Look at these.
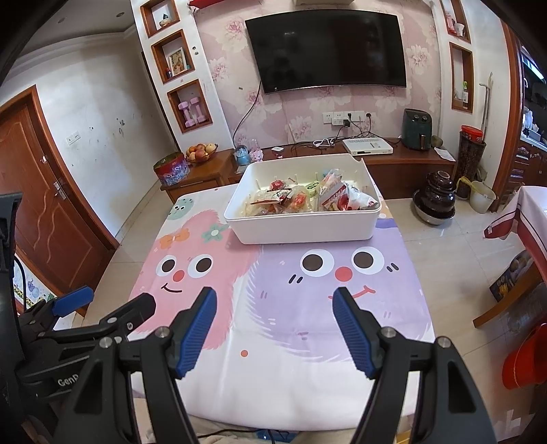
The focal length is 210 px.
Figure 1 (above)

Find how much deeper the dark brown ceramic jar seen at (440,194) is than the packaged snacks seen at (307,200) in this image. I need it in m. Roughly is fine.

0.55 metres

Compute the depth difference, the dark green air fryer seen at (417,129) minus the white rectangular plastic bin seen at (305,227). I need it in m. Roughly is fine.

0.69 metres

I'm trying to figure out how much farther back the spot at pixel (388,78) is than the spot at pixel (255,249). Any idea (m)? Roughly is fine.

0.57 metres

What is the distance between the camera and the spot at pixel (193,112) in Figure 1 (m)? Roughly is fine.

1.37 metres

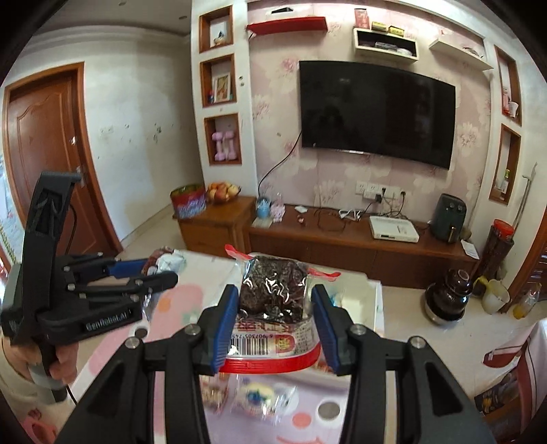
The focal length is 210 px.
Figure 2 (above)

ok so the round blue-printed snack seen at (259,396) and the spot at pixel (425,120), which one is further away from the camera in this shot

the spot at pixel (425,120)

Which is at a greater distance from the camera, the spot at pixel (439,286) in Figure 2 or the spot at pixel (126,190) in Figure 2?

the spot at pixel (126,190) in Figure 2

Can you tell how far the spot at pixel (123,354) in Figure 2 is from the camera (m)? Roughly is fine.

0.06 metres

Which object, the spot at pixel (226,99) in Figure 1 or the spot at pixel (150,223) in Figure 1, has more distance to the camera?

the spot at pixel (150,223) in Figure 1

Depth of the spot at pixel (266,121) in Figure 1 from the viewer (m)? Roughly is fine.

1.46 metres

